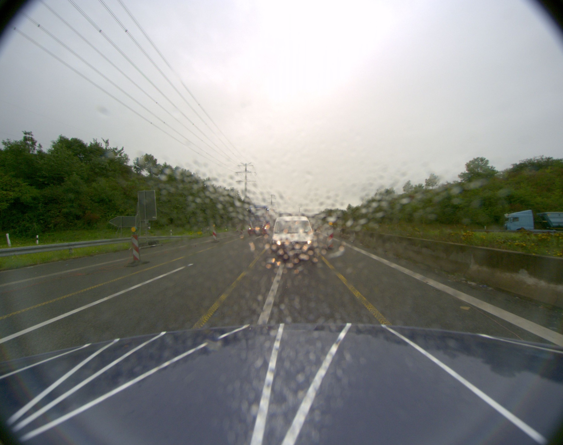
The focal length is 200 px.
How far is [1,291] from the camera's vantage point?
5289 millimetres

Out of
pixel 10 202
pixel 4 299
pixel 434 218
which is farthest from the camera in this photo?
pixel 434 218

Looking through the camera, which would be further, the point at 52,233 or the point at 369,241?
the point at 52,233

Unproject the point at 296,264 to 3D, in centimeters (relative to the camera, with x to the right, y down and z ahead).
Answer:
(54, 149, 742)

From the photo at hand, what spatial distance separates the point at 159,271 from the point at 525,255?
962cm

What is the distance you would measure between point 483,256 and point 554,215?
43.1m

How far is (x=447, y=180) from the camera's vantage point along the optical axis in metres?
61.4

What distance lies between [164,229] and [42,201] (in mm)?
13108

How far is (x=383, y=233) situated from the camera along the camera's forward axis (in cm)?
1095

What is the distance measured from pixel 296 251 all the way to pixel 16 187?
33446 mm

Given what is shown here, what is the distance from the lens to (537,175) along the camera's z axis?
45.7m

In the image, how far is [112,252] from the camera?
11.8 meters

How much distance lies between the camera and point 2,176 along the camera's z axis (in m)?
21.0

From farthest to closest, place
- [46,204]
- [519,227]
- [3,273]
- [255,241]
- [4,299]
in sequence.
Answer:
[519,227] → [46,204] → [255,241] → [3,273] → [4,299]

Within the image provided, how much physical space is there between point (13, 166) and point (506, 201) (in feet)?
259

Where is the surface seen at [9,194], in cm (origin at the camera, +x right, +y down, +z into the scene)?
(-2806, -312, 2029)

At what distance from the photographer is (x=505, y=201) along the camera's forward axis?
134ft

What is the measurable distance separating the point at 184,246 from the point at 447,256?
1525 centimetres

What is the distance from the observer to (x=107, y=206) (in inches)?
1094

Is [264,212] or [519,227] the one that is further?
[519,227]

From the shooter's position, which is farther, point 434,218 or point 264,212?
point 434,218

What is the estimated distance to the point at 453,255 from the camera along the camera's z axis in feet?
17.5

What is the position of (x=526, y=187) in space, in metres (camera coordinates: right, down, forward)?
(53.34, -8.16, 43.27)
